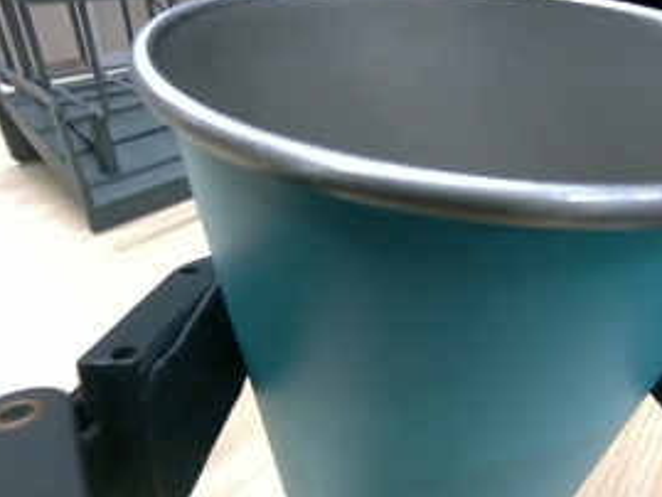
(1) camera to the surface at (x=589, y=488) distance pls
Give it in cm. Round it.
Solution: 14 cm
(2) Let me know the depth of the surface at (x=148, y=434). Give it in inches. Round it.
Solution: 3 in
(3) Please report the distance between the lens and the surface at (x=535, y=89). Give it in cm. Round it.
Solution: 10 cm
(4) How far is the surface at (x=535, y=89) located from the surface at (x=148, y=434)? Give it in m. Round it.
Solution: 0.09 m
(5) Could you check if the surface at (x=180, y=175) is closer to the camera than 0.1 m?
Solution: No
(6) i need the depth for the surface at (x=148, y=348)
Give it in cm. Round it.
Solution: 7 cm
